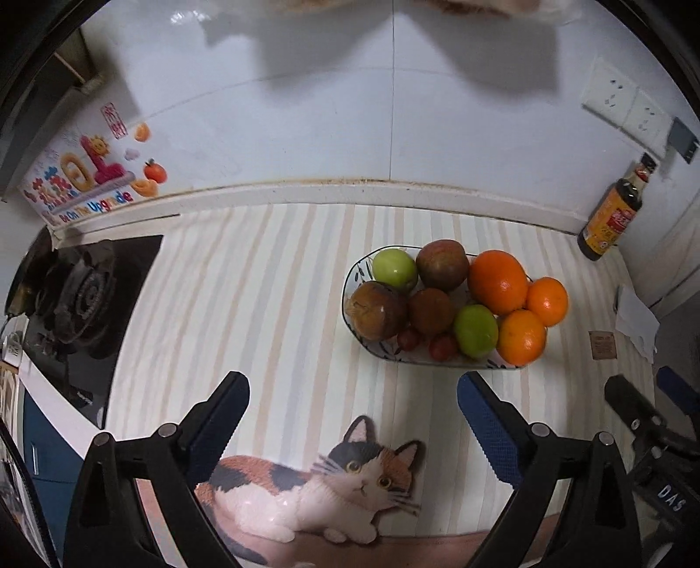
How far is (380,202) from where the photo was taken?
418mm

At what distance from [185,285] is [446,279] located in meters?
0.387

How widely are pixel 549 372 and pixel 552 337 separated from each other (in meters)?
0.052

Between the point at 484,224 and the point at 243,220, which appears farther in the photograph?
the point at 243,220

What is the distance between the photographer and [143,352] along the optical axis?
0.326 meters

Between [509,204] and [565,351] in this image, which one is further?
[509,204]

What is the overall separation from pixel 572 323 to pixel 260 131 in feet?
1.795

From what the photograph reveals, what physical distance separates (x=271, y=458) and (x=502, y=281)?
13.15 inches

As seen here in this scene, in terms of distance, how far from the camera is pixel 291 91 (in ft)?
0.858

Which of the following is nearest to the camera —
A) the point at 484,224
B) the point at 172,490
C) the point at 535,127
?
the point at 172,490

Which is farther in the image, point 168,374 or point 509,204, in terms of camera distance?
point 509,204

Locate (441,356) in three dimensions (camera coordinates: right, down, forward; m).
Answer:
(0.097, 0.065, 0.276)

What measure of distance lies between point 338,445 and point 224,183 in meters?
0.451

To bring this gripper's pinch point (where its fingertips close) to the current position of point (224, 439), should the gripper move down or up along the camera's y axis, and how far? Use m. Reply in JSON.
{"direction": "down", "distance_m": 0.020}

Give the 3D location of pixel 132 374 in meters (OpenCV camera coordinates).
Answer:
(-0.351, 0.125, 0.309)

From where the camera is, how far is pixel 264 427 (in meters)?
0.279

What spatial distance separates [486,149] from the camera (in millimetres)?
305

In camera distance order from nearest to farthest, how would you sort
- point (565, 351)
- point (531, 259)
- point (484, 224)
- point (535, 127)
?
point (535, 127)
point (565, 351)
point (531, 259)
point (484, 224)

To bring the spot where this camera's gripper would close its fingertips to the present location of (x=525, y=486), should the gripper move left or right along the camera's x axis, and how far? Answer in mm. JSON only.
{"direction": "right", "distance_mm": 45}

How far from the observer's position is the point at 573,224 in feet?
1.205

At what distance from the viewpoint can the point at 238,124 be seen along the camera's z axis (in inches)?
12.01

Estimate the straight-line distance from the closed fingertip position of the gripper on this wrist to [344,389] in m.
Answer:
0.181

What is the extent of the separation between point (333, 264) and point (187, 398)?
28.0 cm

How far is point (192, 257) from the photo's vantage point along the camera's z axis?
40.3cm

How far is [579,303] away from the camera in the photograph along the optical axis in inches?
12.64

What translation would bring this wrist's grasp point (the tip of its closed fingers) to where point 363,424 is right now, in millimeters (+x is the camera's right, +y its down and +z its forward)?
(13, 109, 146)

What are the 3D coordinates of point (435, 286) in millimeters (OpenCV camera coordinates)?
(97, -12, 303)
